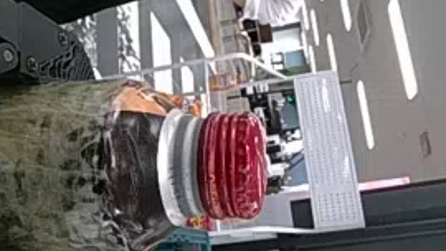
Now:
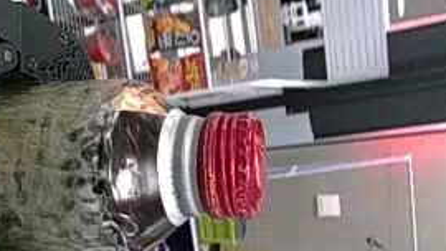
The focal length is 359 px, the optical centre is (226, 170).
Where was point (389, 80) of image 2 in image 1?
[365, 230]
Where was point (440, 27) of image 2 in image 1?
[399, 190]
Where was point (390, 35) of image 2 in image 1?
[363, 193]
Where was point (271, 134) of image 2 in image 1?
out of view
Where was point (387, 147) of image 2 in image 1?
out of view
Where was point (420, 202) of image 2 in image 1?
out of view
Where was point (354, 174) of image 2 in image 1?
out of view
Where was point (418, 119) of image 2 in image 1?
out of view
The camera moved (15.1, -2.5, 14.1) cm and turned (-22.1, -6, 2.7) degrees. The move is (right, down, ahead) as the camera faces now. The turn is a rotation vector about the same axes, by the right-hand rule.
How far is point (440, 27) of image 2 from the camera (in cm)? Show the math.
Same point in image 1: (399, 190)
Lens distortion: small
With the camera's turn undone = (399, 190) rotated by (22.1, 6, -2.7) degrees = (458, 33)
Parallax in x = 458 - 440 = 18 px
Pixels from centre = 458 - 226 = 232 px
Depth = (focal length · move right - pixels from centre · move ahead) / parallax = (359 · 15.1 - 232 · 14.1) / 18 = (5420.9 - 3271.2) / 18 = 2149.7 / 18 = 119.4 cm
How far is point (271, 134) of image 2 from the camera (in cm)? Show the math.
Same point in image 1: out of view, so can't triangulate
Estimated depth ≈ 208.6 cm
